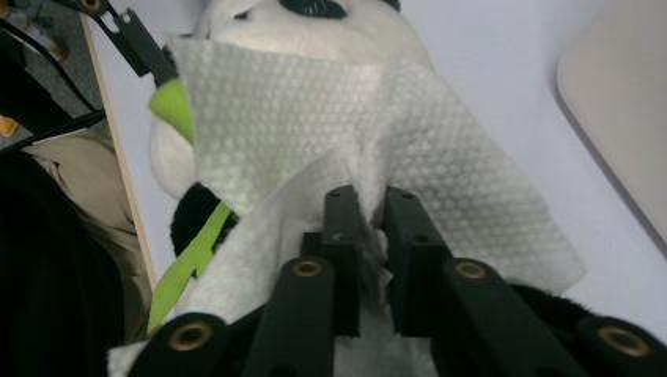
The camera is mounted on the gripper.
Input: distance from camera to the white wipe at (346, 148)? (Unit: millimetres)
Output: The depth is 118 millimetres.
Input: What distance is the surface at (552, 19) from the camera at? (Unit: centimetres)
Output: 23.6 centimetres.
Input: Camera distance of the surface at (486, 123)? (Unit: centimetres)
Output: That's 22.1 centimetres.
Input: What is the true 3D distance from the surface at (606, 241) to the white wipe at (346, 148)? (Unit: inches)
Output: 7.3 inches
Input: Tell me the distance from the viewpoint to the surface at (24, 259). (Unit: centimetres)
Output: Close to 25.7 centimetres.
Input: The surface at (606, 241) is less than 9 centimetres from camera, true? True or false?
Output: False
